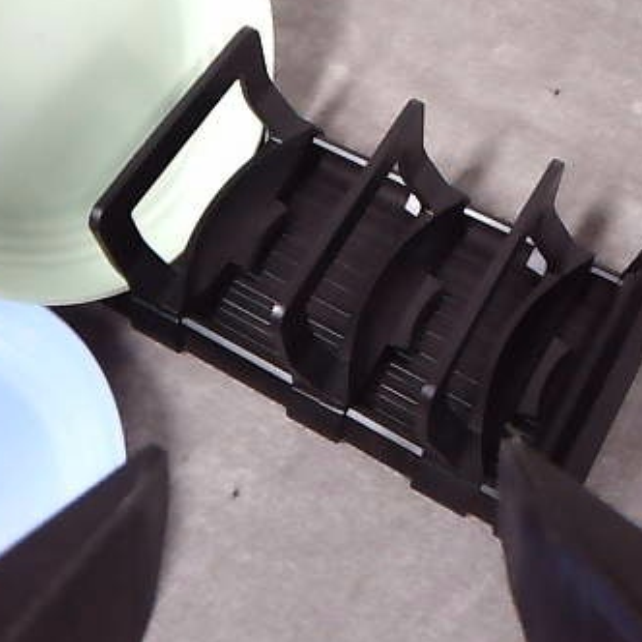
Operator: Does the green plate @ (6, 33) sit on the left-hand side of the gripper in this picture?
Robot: Yes
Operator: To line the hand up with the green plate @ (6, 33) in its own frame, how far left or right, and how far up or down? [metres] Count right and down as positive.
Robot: [-0.119, -0.034]
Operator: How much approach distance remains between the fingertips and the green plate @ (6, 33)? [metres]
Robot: 0.227
